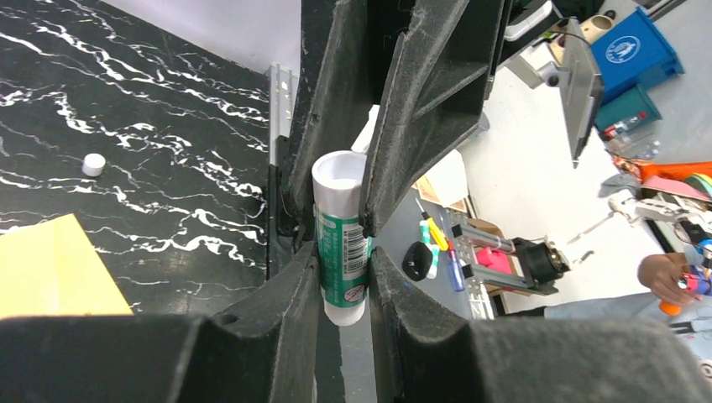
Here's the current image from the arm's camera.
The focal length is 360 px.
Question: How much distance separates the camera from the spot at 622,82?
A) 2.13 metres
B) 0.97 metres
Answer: A

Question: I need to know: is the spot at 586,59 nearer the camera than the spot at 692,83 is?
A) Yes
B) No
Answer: A

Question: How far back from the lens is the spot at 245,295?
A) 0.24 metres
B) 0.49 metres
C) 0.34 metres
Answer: B

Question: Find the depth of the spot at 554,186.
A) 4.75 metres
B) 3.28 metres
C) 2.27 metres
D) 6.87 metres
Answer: C

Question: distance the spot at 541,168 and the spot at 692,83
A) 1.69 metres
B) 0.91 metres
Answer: B

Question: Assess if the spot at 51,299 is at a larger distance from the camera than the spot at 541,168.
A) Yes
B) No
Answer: B

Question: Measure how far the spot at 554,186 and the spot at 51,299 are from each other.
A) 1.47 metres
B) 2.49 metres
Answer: B

